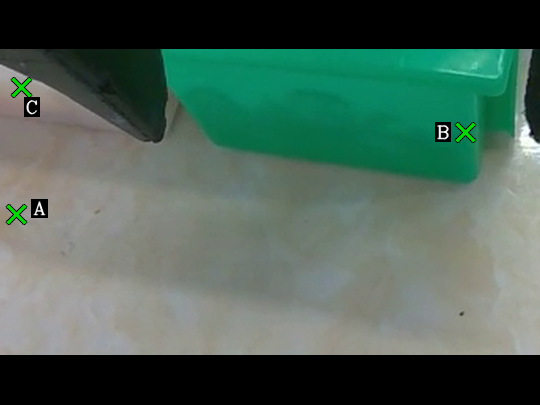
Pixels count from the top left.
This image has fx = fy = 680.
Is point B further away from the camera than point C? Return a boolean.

False

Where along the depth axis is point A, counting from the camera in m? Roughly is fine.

0.28

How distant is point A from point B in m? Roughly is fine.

0.18

